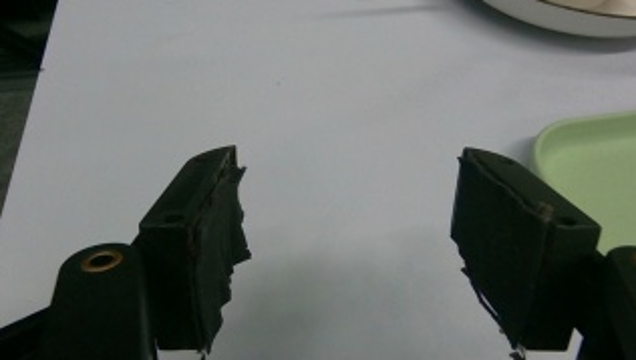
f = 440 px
what's the real distance the surface at (554,83) to the surface at (353,194)
Measure in cm. Round it. Tell me briefly.
15 centimetres or so.
what depth is the surface at (11,51) at
Measure in cm. Round it. Tell me briefly.
Depth: 111 centimetres.
Find the distance between the surface at (341,89) and the camera. Measure in cm. Round it. Answer in a sentence.
I'd say 23 centimetres.
